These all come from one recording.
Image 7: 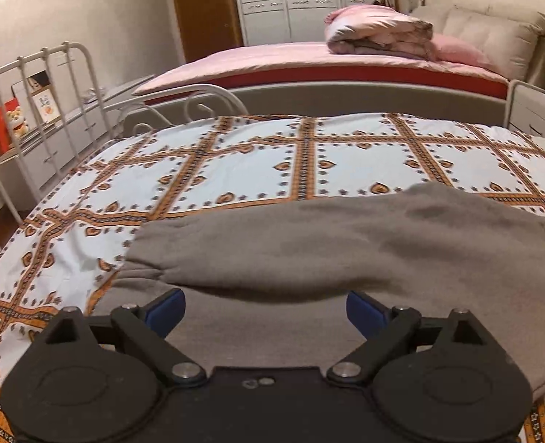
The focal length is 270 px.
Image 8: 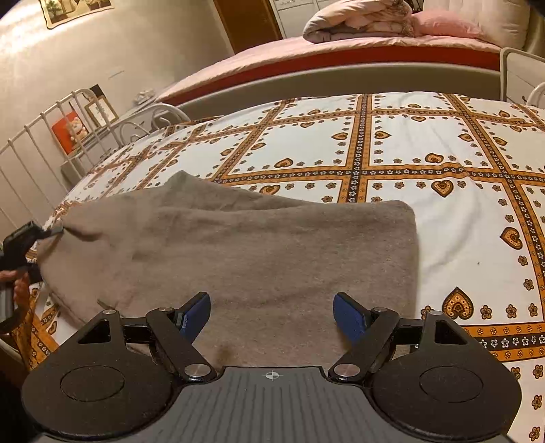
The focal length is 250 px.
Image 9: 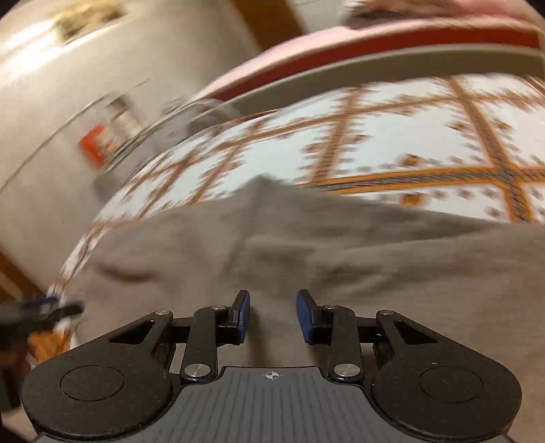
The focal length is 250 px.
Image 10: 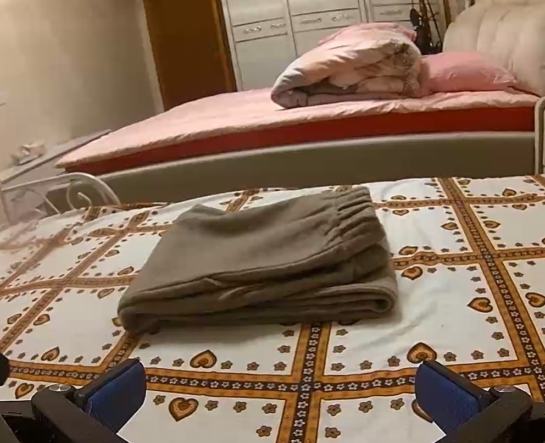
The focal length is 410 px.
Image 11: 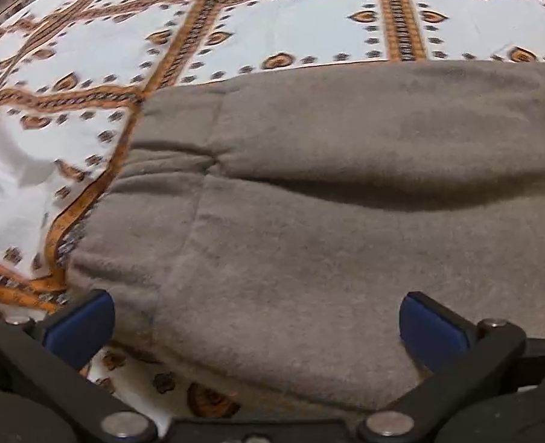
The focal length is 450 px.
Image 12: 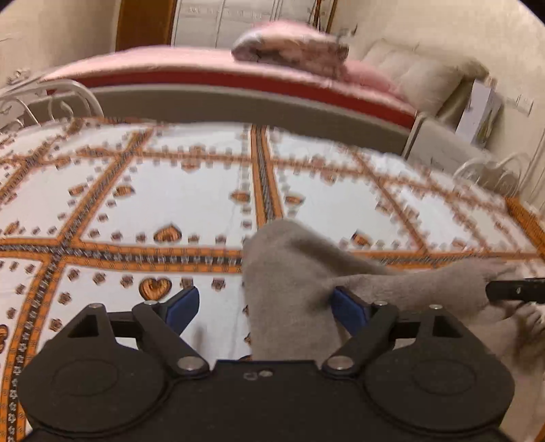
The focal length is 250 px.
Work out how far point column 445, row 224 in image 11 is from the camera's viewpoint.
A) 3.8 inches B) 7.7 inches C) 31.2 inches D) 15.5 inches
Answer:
B)
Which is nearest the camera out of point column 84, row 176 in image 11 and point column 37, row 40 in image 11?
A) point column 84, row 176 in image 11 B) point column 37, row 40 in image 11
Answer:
A)
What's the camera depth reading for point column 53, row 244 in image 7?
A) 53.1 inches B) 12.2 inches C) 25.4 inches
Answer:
B)
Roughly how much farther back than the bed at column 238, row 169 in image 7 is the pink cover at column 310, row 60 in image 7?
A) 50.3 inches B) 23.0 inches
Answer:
B)
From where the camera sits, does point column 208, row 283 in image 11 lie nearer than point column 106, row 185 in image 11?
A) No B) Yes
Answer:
B)
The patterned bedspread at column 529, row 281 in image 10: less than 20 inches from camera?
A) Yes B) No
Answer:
A)
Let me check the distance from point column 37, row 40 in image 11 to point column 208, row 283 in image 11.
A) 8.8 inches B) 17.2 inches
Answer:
B)
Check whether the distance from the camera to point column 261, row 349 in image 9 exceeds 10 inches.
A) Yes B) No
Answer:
B)
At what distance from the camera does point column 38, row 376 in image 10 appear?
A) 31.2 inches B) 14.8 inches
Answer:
B)
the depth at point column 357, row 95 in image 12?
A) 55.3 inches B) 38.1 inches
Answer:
B)
